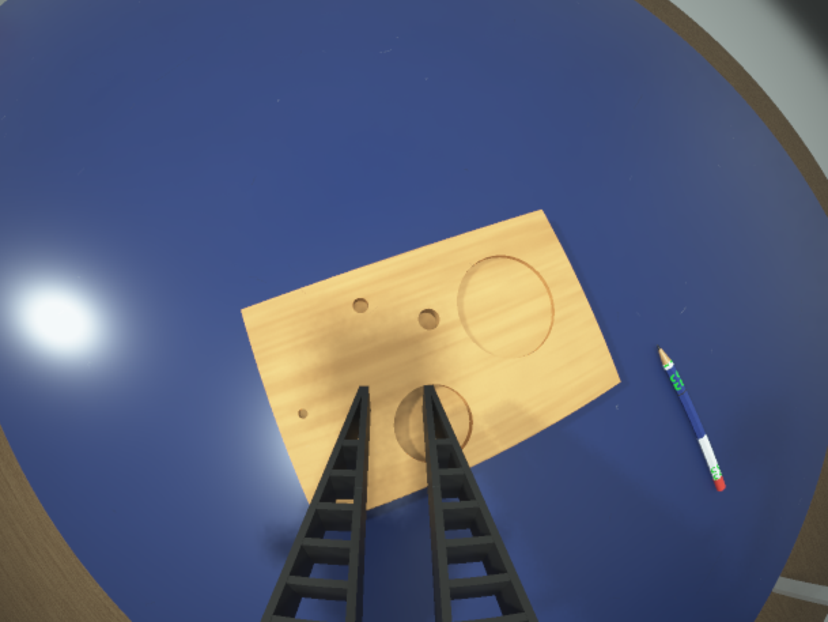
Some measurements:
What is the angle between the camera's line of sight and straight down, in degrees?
16
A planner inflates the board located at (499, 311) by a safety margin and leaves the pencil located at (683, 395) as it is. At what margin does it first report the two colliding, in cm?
4.4
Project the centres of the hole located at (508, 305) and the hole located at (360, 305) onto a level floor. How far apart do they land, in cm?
7.2
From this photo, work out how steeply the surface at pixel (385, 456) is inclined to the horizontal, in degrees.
0
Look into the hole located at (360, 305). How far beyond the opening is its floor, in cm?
0.6
